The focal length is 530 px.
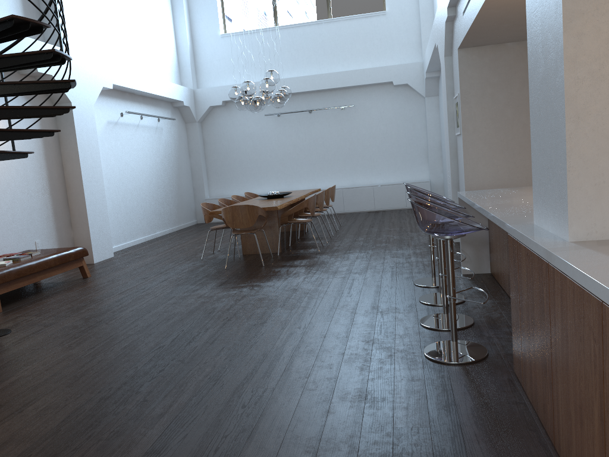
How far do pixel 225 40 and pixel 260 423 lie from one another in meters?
12.0

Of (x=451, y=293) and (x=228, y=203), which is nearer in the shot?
(x=451, y=293)

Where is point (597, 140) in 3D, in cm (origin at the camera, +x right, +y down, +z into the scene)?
(122, -37, 219)

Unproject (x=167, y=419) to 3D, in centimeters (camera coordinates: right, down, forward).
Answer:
(-74, 102, 284)

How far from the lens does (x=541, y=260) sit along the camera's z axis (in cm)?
225

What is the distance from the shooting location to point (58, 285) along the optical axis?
687 centimetres

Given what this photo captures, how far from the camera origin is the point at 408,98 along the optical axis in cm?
1255

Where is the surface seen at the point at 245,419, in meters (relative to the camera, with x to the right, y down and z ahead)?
(-0.31, 1.00, 2.75)

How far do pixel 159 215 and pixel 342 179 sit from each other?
449 cm

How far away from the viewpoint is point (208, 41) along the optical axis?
43.3 feet

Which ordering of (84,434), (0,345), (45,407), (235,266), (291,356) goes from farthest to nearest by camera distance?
1. (235,266)
2. (0,345)
3. (291,356)
4. (45,407)
5. (84,434)

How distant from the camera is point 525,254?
8.34ft

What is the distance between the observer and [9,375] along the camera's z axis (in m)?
3.71

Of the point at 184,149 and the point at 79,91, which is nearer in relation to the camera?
the point at 79,91

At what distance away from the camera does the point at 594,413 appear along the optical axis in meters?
1.71

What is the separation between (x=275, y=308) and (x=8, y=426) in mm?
2388

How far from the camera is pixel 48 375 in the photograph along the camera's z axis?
365 centimetres

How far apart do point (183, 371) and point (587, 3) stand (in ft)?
9.90

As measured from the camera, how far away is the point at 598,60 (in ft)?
7.04

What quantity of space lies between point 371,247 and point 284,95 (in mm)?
2906

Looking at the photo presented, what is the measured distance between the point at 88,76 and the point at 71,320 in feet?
16.8

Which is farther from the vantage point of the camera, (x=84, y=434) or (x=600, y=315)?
(x=84, y=434)

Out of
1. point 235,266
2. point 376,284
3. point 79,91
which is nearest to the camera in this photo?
point 376,284
